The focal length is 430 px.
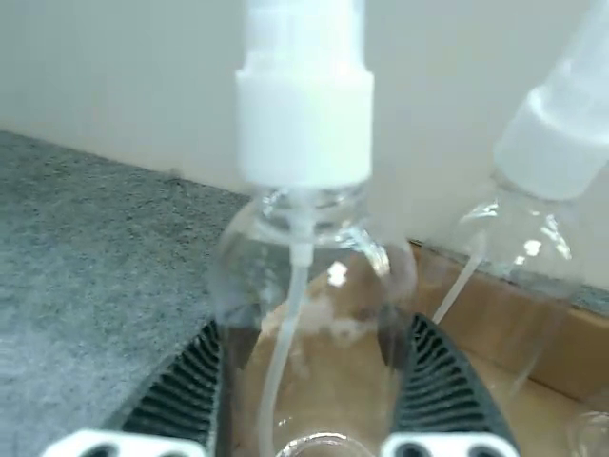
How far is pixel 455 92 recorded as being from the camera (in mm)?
239

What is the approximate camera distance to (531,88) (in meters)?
0.226

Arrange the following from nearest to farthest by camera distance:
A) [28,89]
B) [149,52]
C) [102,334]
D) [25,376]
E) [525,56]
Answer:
1. [25,376]
2. [102,334]
3. [525,56]
4. [149,52]
5. [28,89]

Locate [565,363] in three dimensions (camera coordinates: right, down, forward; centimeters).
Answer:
(10.2, 5.5, 17.6)

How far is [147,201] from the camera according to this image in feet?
0.952

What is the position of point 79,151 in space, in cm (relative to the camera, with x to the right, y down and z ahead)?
(-18.9, -6.2, 34.5)

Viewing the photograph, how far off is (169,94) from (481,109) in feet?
0.663

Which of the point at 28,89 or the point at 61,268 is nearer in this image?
the point at 61,268

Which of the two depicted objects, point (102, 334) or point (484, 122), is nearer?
point (102, 334)

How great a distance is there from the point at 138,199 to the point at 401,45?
7.62 inches

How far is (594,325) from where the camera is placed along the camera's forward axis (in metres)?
0.164

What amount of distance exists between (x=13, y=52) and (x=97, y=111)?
0.079 m

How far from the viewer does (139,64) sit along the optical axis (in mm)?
293

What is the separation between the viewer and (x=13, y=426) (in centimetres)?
14.7

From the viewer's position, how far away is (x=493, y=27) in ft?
0.719

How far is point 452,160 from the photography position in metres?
0.256

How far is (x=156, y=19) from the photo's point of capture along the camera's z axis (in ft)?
0.901

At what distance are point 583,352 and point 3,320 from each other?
0.242 meters

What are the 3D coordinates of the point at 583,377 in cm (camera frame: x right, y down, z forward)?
(10.6, 5.9, 17.0)

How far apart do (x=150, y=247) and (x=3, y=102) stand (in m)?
0.221

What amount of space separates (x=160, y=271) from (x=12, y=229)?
95 millimetres

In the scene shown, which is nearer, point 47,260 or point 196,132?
point 47,260

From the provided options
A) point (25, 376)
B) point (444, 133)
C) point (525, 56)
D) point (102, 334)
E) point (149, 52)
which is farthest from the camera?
point (149, 52)
